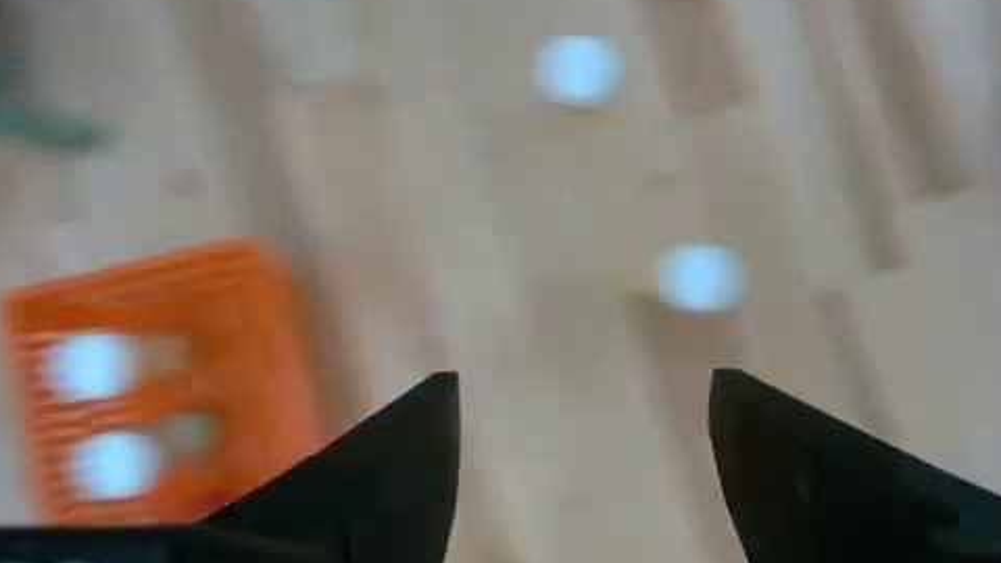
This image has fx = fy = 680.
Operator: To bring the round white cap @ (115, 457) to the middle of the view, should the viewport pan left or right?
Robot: Left.
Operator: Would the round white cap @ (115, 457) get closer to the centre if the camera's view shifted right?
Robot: No.
